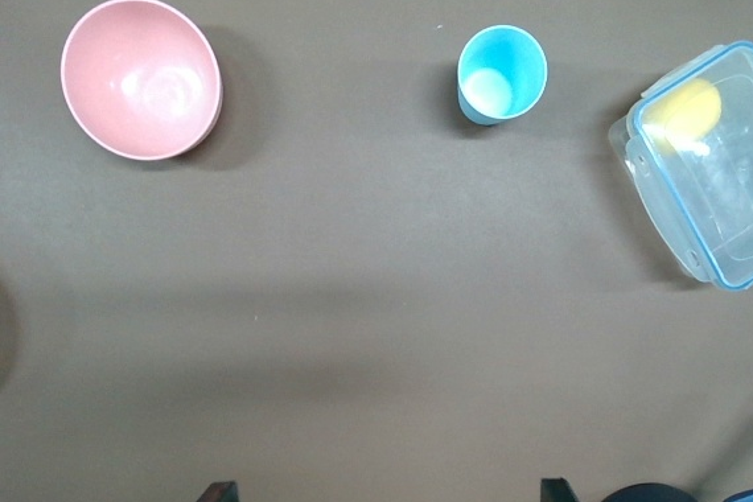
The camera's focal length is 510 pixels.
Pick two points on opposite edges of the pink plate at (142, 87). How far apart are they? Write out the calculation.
Real span ≈ 13.6 cm
Edges: (61, 78), (219, 78)
Span in pixels = 219 − 61 = 158 px
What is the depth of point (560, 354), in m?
0.554
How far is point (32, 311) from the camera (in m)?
0.516
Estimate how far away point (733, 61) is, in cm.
46.3
